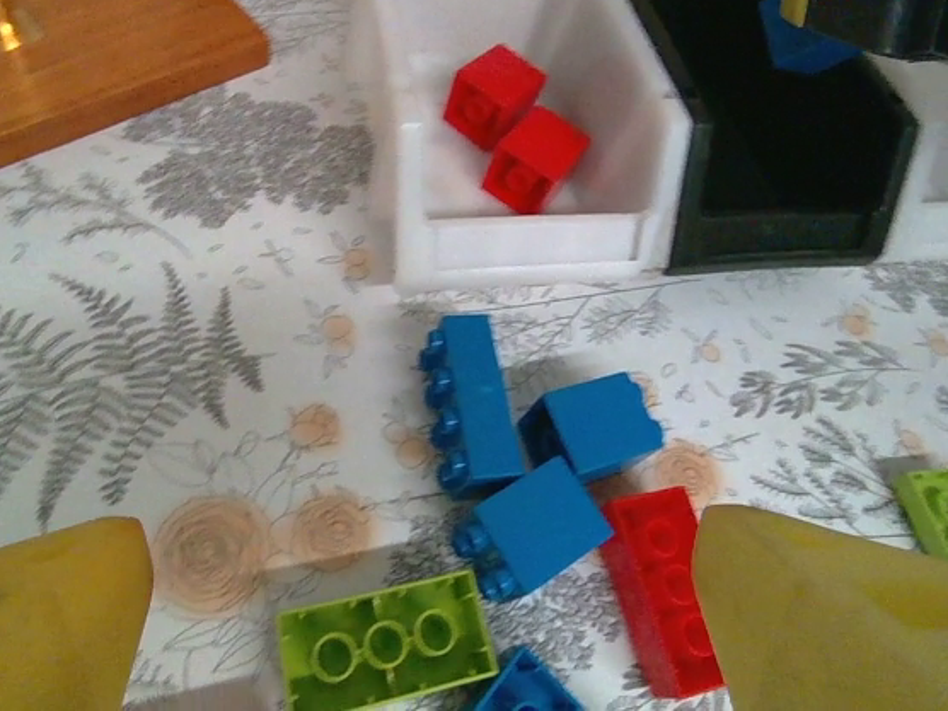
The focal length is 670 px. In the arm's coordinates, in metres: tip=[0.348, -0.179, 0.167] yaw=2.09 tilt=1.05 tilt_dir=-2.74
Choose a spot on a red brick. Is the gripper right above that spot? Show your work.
Red brick: at (658, 583)
Going straight down, the gripper lands at: (333, 651)
Gap right in the image: about 0.110 m
Gap up in the image: about 0.021 m
Image right, in the arm's axes = (cos(yaw), sin(yaw)) = (cos(2.09), sin(2.09)) = (-0.496, 0.868)
Image up, in the arm's axes = (-sin(yaw), cos(yaw)) = (-0.868, -0.496)
Move = gap right * image right + gap up * image up = 0.110 * (-0.496, 0.868) + 0.021 * (-0.868, -0.496) = (-0.073, 0.085) m
Target = tip + move = (0.348, -0.179) + (-0.073, 0.085) = (0.275, -0.094) m
Length of the move = sqrt((-0.073)^2 + 0.085^2) = 0.112 m
Lined up (within 0.02 m)? 0.112 >= 0.02, so no
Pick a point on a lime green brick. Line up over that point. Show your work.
Lime green brick: at (386, 643)
Going straight down, the gripper lands at: (333, 651)
Gap right in the image: about 0.016 m
Gap up in the image: about 0.002 m
Image right, in the arm's axes = (cos(yaw), sin(yaw)) = (cos(2.09), sin(2.09)) = (-0.496, 0.868)
Image up, in the arm's axes = (-sin(yaw), cos(yaw)) = (-0.868, -0.496)
Move = gap right * image right + gap up * image up = 0.016 * (-0.496, 0.868) + 0.002 * (-0.868, -0.496) = (-0.010, 0.013) m
Target = tip + move = (0.348, -0.179) + (-0.010, 0.013) = (0.338, -0.166) m
Length of the move = sqrt((-0.010)^2 + 0.013^2) = 0.016 m
Lined up already (within 0.02 m)? 0.016 < 0.02, so yes
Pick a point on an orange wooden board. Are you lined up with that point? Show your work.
Orange wooden board: at (28, 63)
Going straight down, the gripper lands at: (333, 651)
Gap right in the image: about -0.153 m
Gap up in the image: about 0.235 m
Image right, in the arm's axes = (cos(yaw), sin(yaw)) = (cos(2.09), sin(2.09)) = (-0.496, 0.868)
Image up, in the arm's axes = (-sin(yaw), cos(yaw)) = (-0.868, -0.496)
Move = gap right * image right + gap up * image up = -0.153 * (-0.496, 0.868) + 0.235 * (-0.868, -0.496) = (-0.128, -0.249) m
Target = tip + move = (0.348, -0.179) + (-0.128, -0.249) = (0.220, -0.428) m
Length of the move = sqrt((-0.128)^2 + (-0.249)^2) = 0.280 m
Lined up (within 0.02 m)? 0.280 >= 0.02, so no
